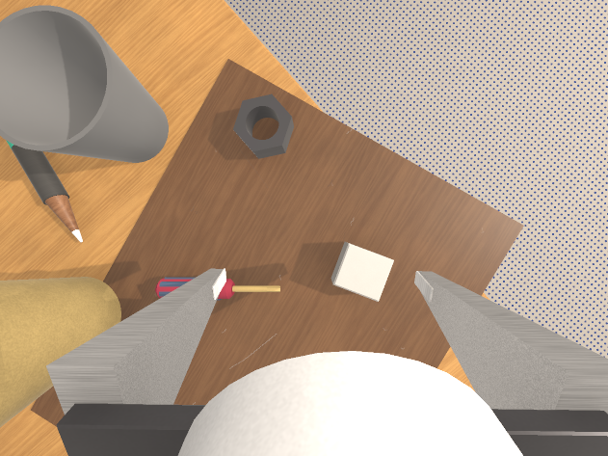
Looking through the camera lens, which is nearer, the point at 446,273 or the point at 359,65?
the point at 446,273

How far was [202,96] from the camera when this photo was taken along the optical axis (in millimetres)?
218

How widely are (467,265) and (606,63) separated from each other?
1265 mm

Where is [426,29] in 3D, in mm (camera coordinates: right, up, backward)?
(426, 689, -914)

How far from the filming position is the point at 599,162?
0.886 meters

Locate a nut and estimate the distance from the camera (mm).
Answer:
(257, 113), 203 mm

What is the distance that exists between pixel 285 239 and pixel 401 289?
10.1 centimetres

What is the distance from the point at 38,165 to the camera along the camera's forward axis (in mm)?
210

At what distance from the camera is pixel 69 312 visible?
171mm

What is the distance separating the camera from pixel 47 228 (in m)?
0.225

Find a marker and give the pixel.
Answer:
[47,185]

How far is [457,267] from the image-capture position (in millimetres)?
207

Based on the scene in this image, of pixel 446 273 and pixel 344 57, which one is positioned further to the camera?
pixel 344 57

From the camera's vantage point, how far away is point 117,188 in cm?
22.2

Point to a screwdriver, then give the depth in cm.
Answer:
(225, 292), 19.9 cm

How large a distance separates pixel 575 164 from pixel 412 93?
1.969 feet

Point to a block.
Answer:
(361, 271)

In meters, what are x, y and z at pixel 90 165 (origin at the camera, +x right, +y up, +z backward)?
(-0.180, 0.053, -0.223)

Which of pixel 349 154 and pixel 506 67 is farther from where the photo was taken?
pixel 506 67

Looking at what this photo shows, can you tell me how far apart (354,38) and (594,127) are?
87.0 cm

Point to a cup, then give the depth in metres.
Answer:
(70, 91), 0.190 metres

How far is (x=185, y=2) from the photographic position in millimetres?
219
